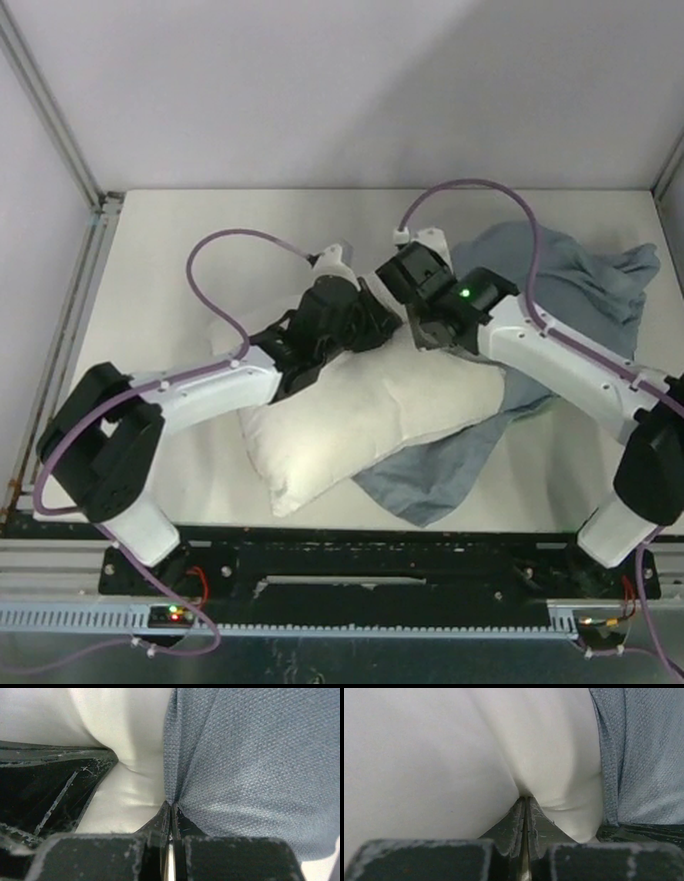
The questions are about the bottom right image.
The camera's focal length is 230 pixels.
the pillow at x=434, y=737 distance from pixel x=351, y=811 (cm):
6.0
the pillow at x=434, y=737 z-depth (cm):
13.3
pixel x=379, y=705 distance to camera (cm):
13.1
